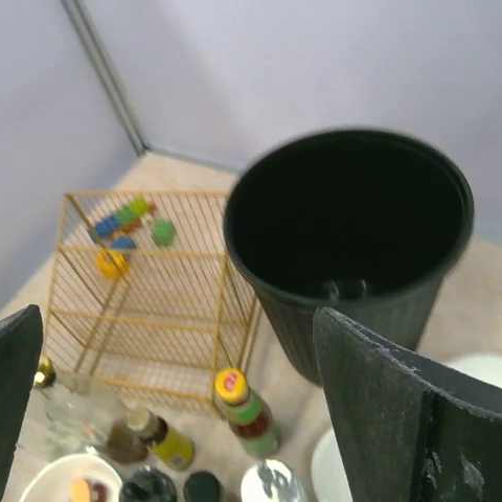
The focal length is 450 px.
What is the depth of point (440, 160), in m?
0.447
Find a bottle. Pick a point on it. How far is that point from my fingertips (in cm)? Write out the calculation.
Where the fingertips would meet: at (176, 316), depth: about 14.9 cm
Bottle: at (245, 408), depth: about 47.3 cm
Ahead = object depth - fingertip depth = 47.3 - 14.9 = 32.4 cm
Right of the fingertips: about 6.3 cm
Down from the fingertips: about 14.1 cm
Total distance = sqrt(ahead^2 + right^2 + down^2) = sqrt(32.4^2 + 6.3^2 + 14.1^2) = 35.9 cm
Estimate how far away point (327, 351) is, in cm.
13.2
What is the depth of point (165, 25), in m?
0.778
